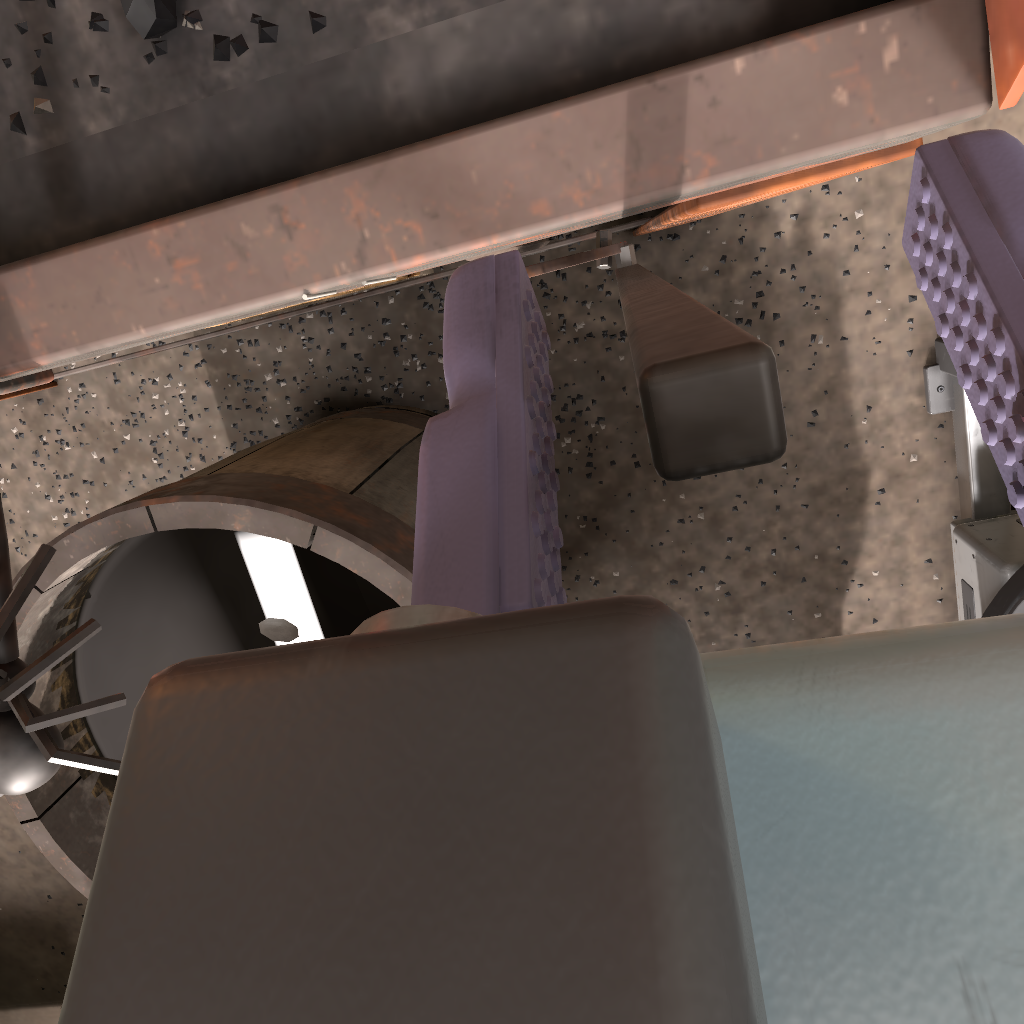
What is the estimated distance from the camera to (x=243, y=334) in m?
1.028

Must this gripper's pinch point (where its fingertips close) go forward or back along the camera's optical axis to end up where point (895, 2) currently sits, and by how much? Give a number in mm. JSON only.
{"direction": "forward", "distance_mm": 69}

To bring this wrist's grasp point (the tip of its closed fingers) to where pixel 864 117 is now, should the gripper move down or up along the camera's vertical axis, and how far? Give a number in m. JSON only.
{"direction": "up", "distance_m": 0.063}

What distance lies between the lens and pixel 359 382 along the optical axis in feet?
3.376

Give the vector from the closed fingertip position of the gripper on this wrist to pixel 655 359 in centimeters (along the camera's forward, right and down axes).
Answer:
(-3.7, 1.0, 1.8)

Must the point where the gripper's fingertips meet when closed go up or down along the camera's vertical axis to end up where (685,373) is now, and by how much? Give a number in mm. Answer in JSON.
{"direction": "down", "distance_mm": 20}

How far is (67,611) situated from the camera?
0.676 meters

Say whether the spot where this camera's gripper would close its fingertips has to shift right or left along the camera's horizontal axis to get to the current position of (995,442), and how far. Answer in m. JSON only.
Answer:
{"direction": "right", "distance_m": 0.050}

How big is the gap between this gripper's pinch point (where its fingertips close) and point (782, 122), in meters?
0.118

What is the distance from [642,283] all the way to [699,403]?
147mm

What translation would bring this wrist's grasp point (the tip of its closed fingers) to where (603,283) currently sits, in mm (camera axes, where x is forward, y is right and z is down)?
(840, 108, -245)

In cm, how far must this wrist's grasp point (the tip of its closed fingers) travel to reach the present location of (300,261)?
12.6

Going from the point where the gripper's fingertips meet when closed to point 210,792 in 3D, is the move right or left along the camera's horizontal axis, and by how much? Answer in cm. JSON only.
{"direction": "left", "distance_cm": 1.9}

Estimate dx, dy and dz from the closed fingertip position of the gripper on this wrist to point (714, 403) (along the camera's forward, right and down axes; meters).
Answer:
(-0.041, 0.015, 0.022)

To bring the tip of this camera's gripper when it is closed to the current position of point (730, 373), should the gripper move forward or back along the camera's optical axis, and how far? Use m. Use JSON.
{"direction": "back", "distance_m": 0.042}

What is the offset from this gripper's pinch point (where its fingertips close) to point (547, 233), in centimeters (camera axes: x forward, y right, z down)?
(10.7, 0.6, -4.6)

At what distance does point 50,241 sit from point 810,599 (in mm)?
991

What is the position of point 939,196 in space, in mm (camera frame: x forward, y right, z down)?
(92, 50, -37)

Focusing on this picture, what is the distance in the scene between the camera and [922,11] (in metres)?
0.182

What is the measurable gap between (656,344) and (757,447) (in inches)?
0.76
